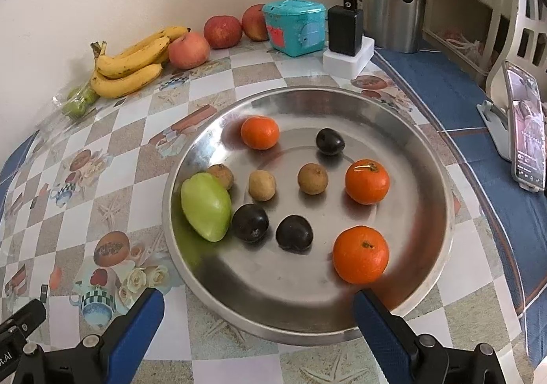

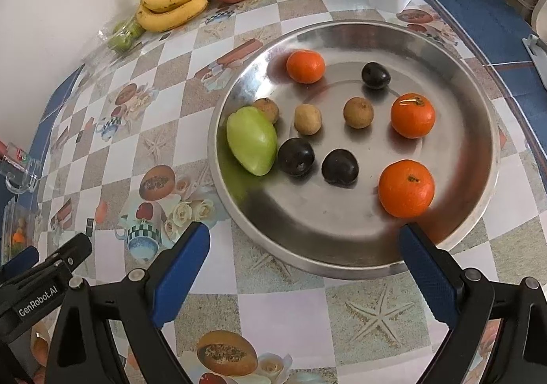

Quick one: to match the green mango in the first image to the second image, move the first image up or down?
up
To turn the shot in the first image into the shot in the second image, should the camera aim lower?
yes
